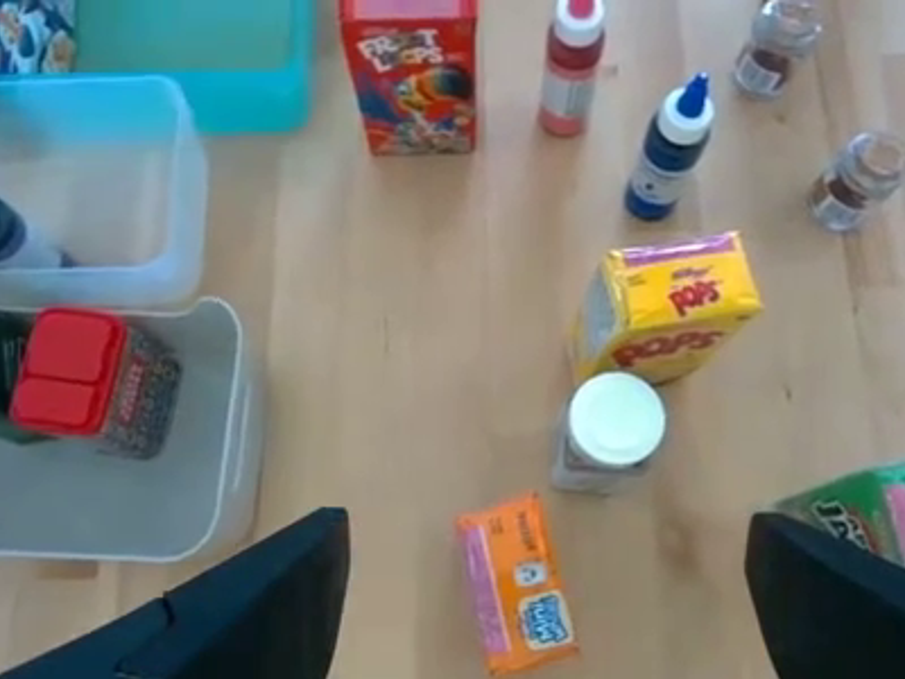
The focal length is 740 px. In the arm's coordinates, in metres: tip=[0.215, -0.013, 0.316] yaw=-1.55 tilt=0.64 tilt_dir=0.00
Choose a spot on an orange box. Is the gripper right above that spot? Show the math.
Orange box: pixel (519, 582)
Spot straight below the gripper: (498, 603)
Error right in the picture ~ 0.009 m
Error up in the picture ~ 0.008 m
Picture right, in the arm's axes = (cos(yaw), sin(yaw)) = (cos(-1.55), sin(-1.55)) = (0.021, -1.000)
Picture up, in the arm's axes = (-sin(yaw), cos(yaw)) = (1.000, 0.021)
Move = error right * picture right + error up * picture up = 0.009 * (0.021, -1.000) + 0.008 * (1.000, 0.021) = (0.008, -0.009) m
New position = tip + move = (0.215, -0.013) + (0.008, -0.009) = (0.223, -0.022) m
Length of the move = sqrt(0.008**2 + (-0.009)**2) = 0.012 m
Lined up (within 0.02 m)? 0.012 < 0.02, so yes
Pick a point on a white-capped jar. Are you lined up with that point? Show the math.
White-capped jar: pixel (614, 431)
Spot straight below the gripper: (498, 603)
Error right in the picture ~ 0.056 m
Error up in the picture ~ 0.078 m
Picture right, in the arm's axes = (cos(yaw), sin(yaw)) = (cos(-1.55), sin(-1.55)) = (0.021, -1.000)
Picture up, in the arm's axes = (-sin(yaw), cos(yaw)) = (1.000, 0.021)
Move = error right * picture right + error up * picture up = 0.056 * (0.021, -1.000) + 0.078 * (1.000, 0.021) = (0.079, -0.054) m
New position = tip + move = (0.215, -0.013) + (0.079, -0.054) = (0.294, -0.067) m
Length of the move = sqrt(0.079**2 + (-0.054)**2) = 0.096 m
Lined up (within 0.02 m)? 0.096 >= 0.02, so no
